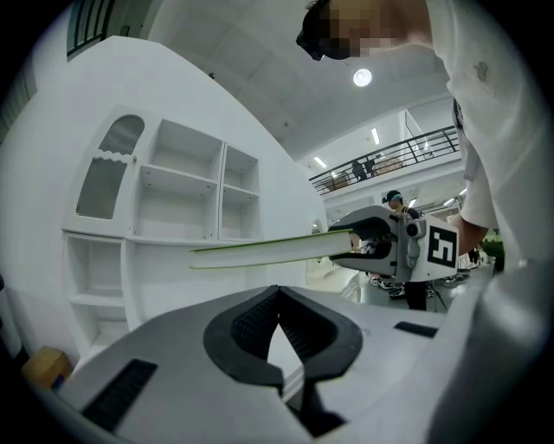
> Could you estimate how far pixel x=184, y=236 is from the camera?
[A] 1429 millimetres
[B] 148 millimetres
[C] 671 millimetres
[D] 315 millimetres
[C]
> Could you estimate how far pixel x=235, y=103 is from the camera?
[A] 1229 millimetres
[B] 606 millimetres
[A]
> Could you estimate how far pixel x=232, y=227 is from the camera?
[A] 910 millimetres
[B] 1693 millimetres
[A]
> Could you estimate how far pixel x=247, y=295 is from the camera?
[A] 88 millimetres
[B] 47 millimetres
[A]
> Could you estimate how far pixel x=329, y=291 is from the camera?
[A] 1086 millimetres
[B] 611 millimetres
[A]
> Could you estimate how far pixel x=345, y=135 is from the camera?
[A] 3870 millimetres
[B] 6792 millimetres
[A]
